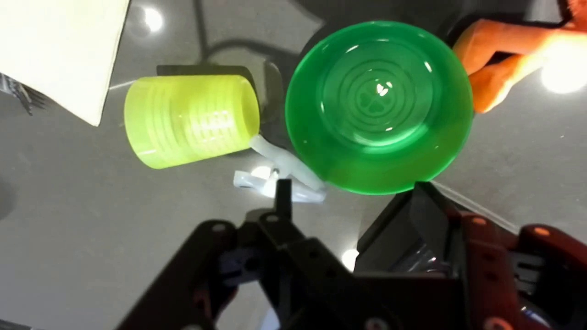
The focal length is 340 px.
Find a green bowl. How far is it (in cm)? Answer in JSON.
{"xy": [376, 119], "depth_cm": 27.0}
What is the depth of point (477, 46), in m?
0.209
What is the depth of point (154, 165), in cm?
27.3
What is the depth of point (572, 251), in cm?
10.5
